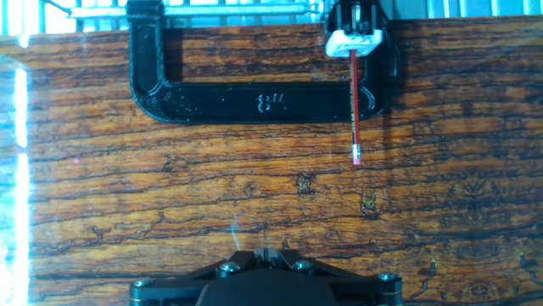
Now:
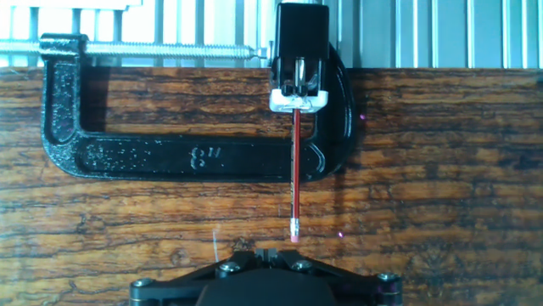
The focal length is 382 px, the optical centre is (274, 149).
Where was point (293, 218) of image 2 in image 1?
[355, 144]
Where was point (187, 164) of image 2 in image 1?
[255, 108]
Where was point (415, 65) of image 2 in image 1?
[446, 15]
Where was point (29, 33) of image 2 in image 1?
[111, 1]
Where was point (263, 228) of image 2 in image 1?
[322, 163]
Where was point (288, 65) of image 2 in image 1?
[346, 10]
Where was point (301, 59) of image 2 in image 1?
[357, 4]
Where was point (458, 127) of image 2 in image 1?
[488, 69]
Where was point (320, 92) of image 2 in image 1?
[375, 31]
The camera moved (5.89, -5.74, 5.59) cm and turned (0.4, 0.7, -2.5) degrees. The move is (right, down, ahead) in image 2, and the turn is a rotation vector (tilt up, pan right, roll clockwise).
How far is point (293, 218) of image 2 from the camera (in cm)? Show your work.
Match in image 1: (355, 144)
Lens distortion: small
With the camera's turn undone = (355, 144) rotated by (-0.4, -0.7, 2.5) degrees = (350, 150)
Parallax in y = 150 - 218 = -68 px
Pixels from centre = 150 - 149 = 1 px
Depth = (focal length * move down - pixels from centre * move ahead) / parallax = (382 * (-5.74) - 1 * 5.59) / (-68) = (-2192.68 - 5.59) / (-68) = -2198.27 / (-68) = 32.3 cm
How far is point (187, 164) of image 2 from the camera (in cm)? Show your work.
Match in image 1: (255, 108)
Lens distortion: small
With the camera's turn undone = (255, 108) rotated by (-0.4, -0.7, 2.5) degrees = (252, 110)
Parallax in x = 252 - 187 = 65 px
Pixels from centre = 252 - 274 = -22 px
Depth = (focal length * move right - pixels from centre * move ahead) / parallax = (382 * 5.89 - (-22) * 5.59) / 65 = (2249.98 - (-122.98)) / 65 = 2372.96 / 65 = 36.5 cm
